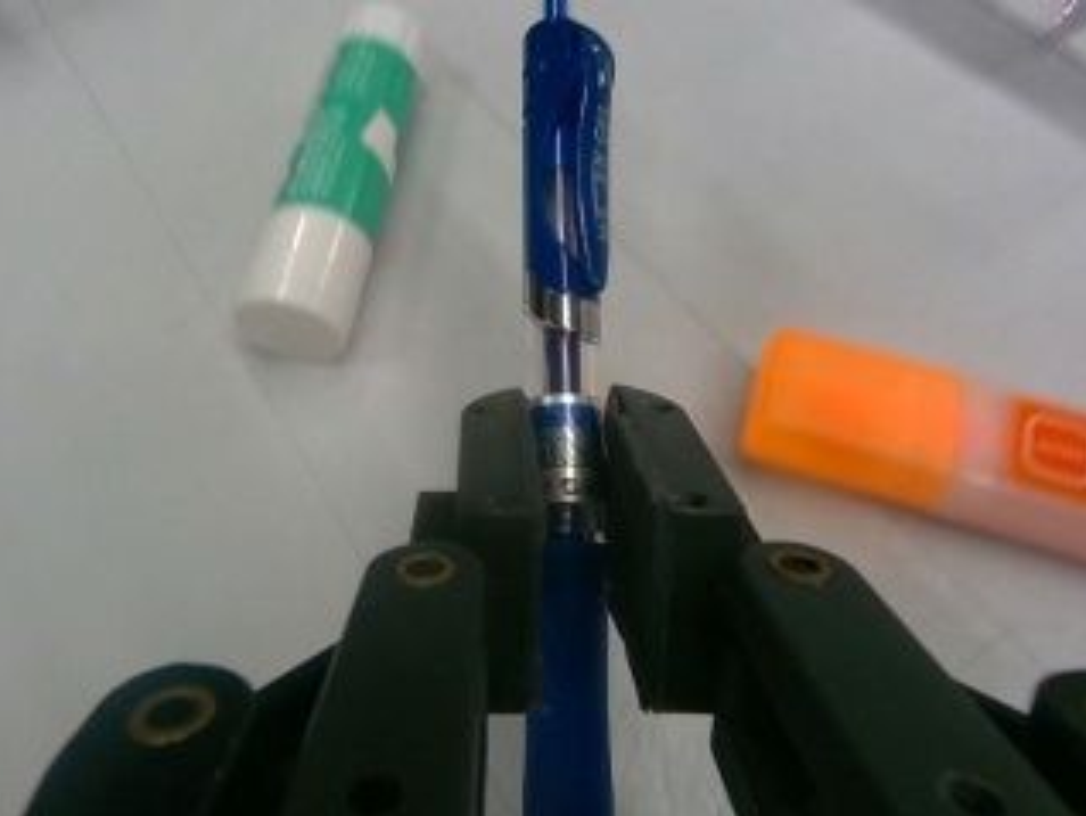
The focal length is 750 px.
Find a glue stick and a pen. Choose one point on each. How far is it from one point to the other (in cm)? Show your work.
Glue stick: at (1063, 479), depth ≈ 12.9 cm
Pen: at (565, 49), depth ≈ 9.8 cm
Difference in the image plane ≈ 10.9 cm
Depth difference = 12.9 − 9.8 = 3.1 cm
Straight-line distance = √(difference in the image plane² + depth difference²) = √(10.9² + 3.1²) = 11.3 cm
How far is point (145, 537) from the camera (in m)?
0.16
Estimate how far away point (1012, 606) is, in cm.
13.7
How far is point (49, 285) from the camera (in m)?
0.19
